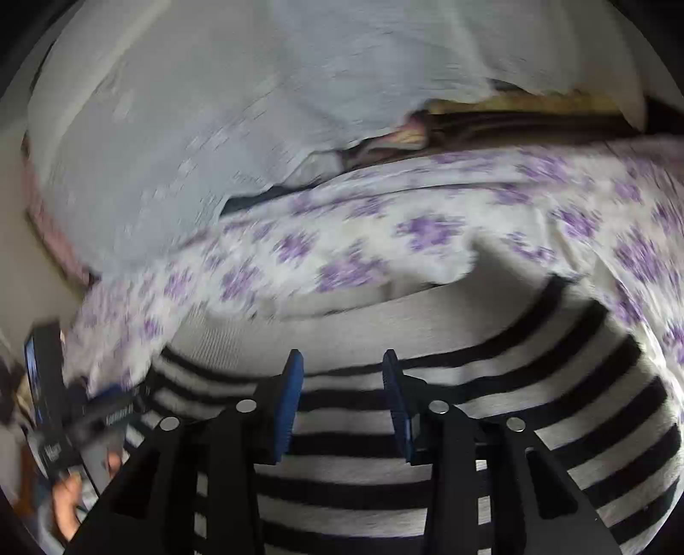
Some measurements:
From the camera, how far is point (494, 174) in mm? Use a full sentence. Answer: Point (494, 174) is at a depth of 220mm.
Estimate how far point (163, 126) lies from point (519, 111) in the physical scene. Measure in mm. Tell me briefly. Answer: Straight-line distance, point (519, 111) to point (163, 126): 712mm.
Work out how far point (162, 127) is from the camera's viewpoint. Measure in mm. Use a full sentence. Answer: Along the camera's viewing axis, point (162, 127) is 401mm out.
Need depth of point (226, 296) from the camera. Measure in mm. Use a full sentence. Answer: Relative to the camera, point (226, 296) sits at a depth of 329mm.
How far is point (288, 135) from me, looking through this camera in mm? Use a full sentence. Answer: From where the picture was taken, point (288, 135) is about 412mm away.
